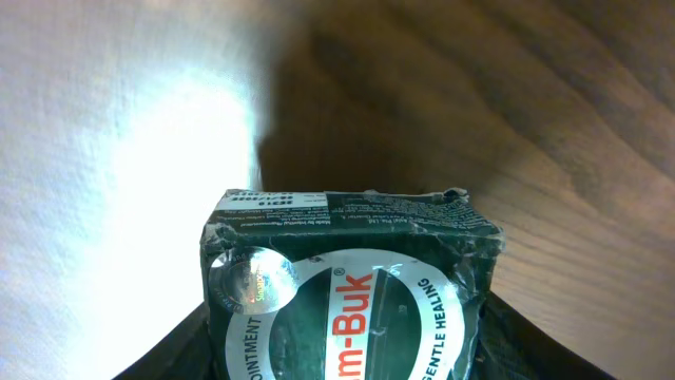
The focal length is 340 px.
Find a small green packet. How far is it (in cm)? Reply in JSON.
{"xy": [348, 273], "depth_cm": 6.2}
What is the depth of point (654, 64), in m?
0.10
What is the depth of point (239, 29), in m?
0.09
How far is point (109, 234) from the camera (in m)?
0.11
